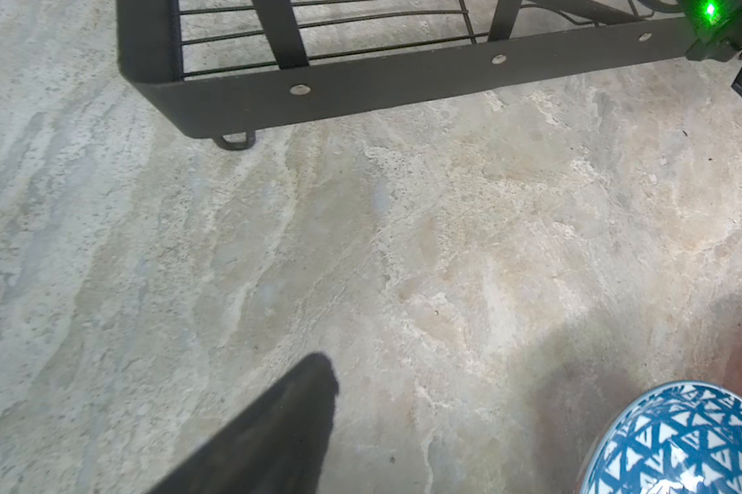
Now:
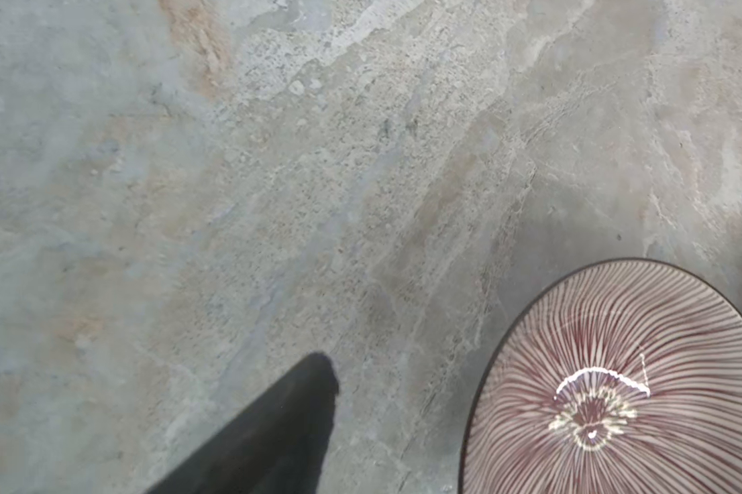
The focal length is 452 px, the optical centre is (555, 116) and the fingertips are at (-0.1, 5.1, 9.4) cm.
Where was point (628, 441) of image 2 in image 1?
out of view
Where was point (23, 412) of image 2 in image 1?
out of view
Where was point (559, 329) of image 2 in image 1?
out of view
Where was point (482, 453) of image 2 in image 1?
out of view
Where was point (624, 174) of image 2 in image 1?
[380, 385]
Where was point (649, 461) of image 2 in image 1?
out of view
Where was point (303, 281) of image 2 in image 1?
out of view
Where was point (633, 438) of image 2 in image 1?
out of view
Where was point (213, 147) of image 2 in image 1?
out of view
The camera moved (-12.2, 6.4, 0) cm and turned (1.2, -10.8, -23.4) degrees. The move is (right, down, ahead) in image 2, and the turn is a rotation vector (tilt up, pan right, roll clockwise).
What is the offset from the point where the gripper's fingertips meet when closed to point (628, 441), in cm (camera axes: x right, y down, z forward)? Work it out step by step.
Same point in image 1: out of view, so can't triangulate
Depth by eye: about 18.6 cm
Right of the camera: about 3.0 cm
Down from the camera: about 12.5 cm
From the fingertips = (right, down, depth) - fingertips = (3.0, 12.5, 18.6) - (-0.1, 5.1, 9.4) = (3.1, 7.4, 9.2) cm
Between the fingers? no
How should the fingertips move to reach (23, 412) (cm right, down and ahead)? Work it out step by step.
Same point in image 1: out of view, so can't triangulate
Depth by eye: about 14.7 cm
Right of the camera: about -17.4 cm
Down from the camera: about 9.0 cm
From the fingertips = (right, down, depth) - fingertips = (-17.4, 9.0, 14.7) - (-0.1, 5.1, 9.4) = (-17.3, 3.9, 5.3) cm
Between the fingers? no
